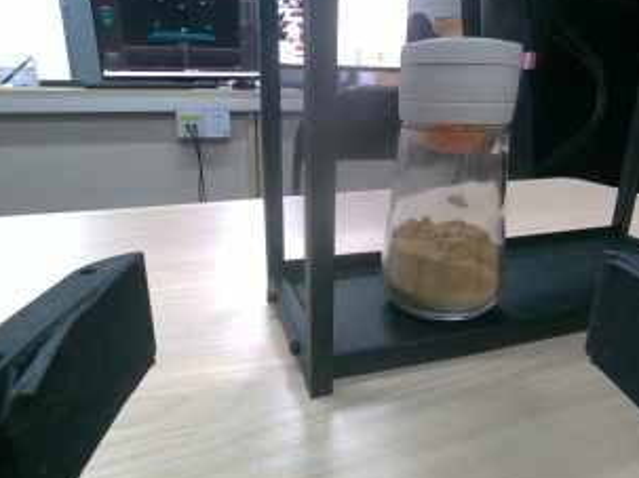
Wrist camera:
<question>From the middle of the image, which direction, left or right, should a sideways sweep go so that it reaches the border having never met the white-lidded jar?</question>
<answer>Left</answer>
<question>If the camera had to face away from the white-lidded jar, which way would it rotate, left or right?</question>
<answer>Left</answer>
